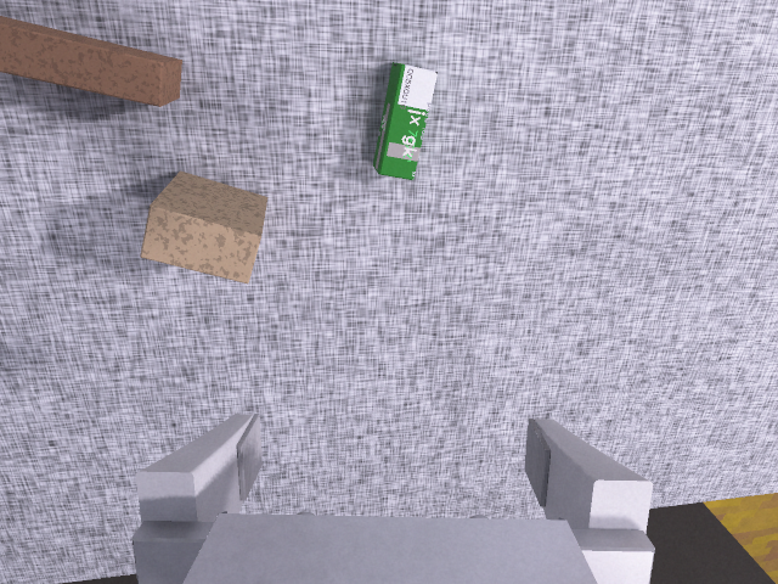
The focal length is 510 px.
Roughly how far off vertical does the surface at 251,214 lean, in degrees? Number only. 0
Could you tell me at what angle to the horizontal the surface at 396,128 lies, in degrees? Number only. 1
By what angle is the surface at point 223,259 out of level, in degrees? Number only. 0
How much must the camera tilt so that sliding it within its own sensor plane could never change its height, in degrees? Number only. 28
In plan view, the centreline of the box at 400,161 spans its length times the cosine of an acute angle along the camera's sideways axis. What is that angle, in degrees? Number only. 78
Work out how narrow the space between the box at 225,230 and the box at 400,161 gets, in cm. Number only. 7.0
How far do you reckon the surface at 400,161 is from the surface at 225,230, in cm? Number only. 11.2
